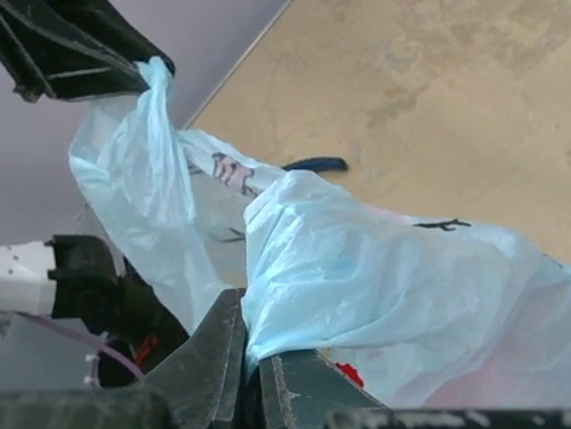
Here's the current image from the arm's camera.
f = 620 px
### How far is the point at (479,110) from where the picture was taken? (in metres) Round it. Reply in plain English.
Seen from the camera, the point at (479,110) lies at a depth of 0.57 m.

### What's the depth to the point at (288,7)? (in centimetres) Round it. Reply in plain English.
The point at (288,7) is at a depth of 84 cm.

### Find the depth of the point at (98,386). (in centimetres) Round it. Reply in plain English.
The point at (98,386) sits 74 cm from the camera.

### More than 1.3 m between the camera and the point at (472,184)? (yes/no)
no

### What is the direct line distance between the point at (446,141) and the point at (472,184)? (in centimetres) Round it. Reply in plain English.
The actual distance between the point at (446,141) and the point at (472,184) is close to 6 cm.

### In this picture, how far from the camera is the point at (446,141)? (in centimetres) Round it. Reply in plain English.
The point at (446,141) sits 58 cm from the camera.

